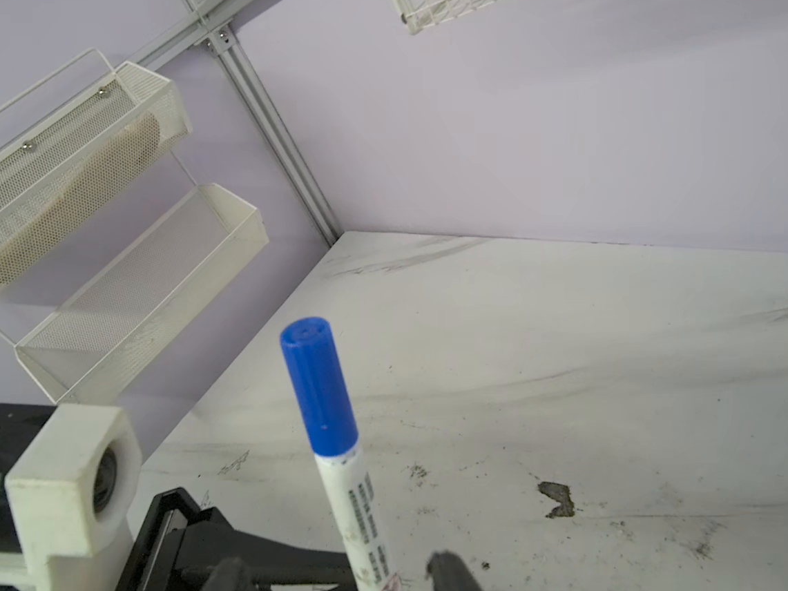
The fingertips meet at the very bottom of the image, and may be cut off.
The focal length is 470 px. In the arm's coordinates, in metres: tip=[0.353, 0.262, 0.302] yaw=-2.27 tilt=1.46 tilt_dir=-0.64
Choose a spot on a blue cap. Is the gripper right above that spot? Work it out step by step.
Blue cap: at (307, 339)
Going straight down, the gripper lands: below the image
Offset right in the image ≈ 0.008 m
Offset up in the image ≈ 0.040 m
Image right, in the arm's axes = (cos(yaw), sin(yaw)) = (cos(-2.27), sin(-2.27)) = (-0.644, -0.765)
Image up, in the arm's axes = (-sin(yaw), cos(yaw)) = (0.765, -0.644)
Move = offset right × image right + offset up × image up = 0.008 × (-0.644, -0.765) + 0.040 × (0.765, -0.644) = (0.025, -0.032) m
Target = tip + move = (0.353, 0.262) + (0.025, -0.032) = (0.378, 0.230) m
Distance to move = √(0.025² + (-0.032)²) = 0.041 m
Lined up (within 0.02 m)? 0.041 ≥ 0.02, so no
